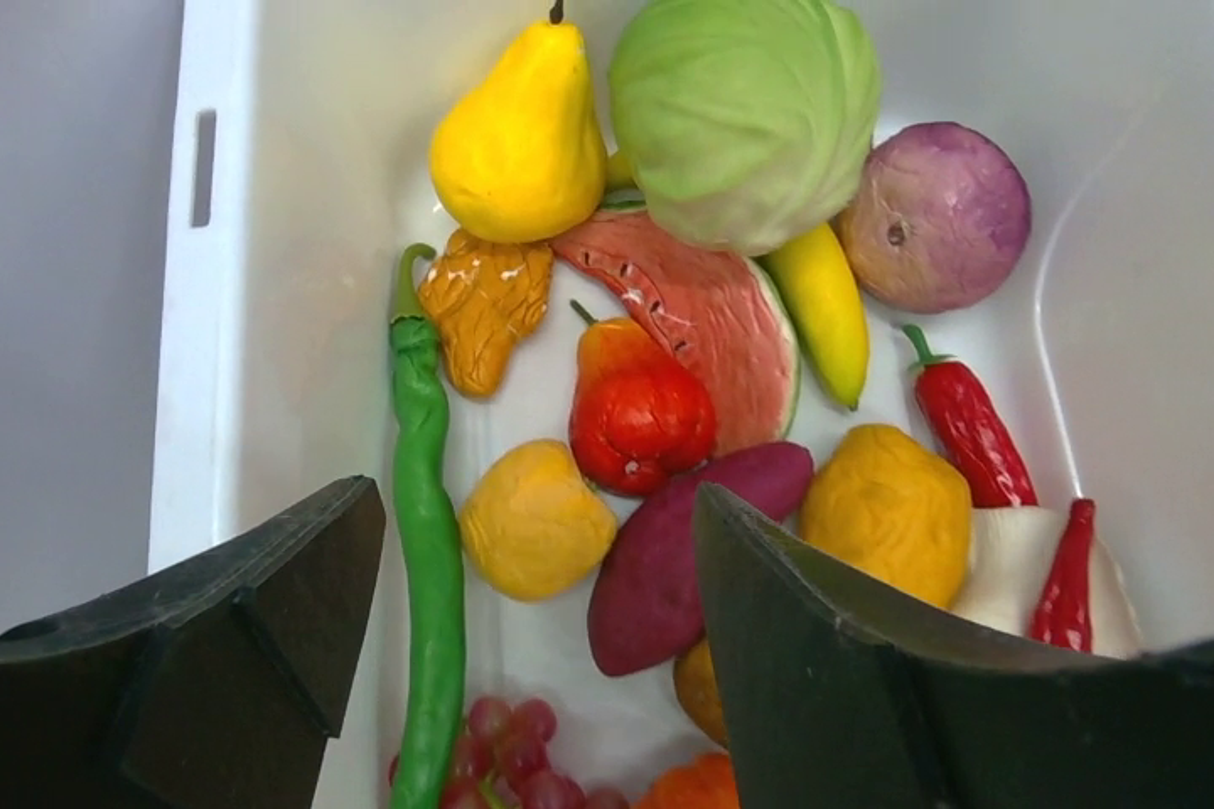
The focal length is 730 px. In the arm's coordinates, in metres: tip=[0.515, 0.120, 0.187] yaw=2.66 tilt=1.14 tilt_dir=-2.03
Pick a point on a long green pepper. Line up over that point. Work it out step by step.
Long green pepper: at (427, 508)
Spot straight below the gripper: (567, 544)
Gap right in the picture ≈ -0.055 m
Gap up in the picture ≈ 0.014 m
Picture right, in the arm's axes = (cos(yaw), sin(yaw)) = (cos(2.66), sin(2.66)) = (-0.886, 0.463)
Picture up, in the arm's axes = (-sin(yaw), cos(yaw)) = (-0.463, -0.886)
Move = gap right × picture right + gap up × picture up = -0.055 × (-0.886, 0.463) + 0.014 × (-0.463, -0.886) = (0.042, -0.038) m
Goal = tip + move = (0.515, 0.120) + (0.042, -0.038) = (0.557, 0.082) m
Distance to move = √(0.042² + (-0.038)²) = 0.057 m
Already lined up (within 0.02 m)? 0.057 ≥ 0.02, so no
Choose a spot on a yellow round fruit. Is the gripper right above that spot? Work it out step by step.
Yellow round fruit: at (535, 521)
Spot straight below the gripper: (567, 544)
Gap right in the picture ≈ -0.012 m
Gap up in the picture ≈ 0.008 m
Picture right, in the arm's axes = (cos(yaw), sin(yaw)) = (cos(2.66), sin(2.66)) = (-0.886, 0.463)
Picture up, in the arm's axes = (-sin(yaw), cos(yaw)) = (-0.463, -0.886)
Move = gap right × picture right + gap up × picture up = -0.012 × (-0.886, 0.463) + 0.008 × (-0.463, -0.886) = (0.007, -0.013) m
Goal = tip + move = (0.515, 0.120) + (0.007, -0.013) = (0.522, 0.107) m
Distance to move = √(0.007² + (-0.013)²) = 0.015 m
Lined up (within 0.02 m)? 0.015 < 0.02, so yes
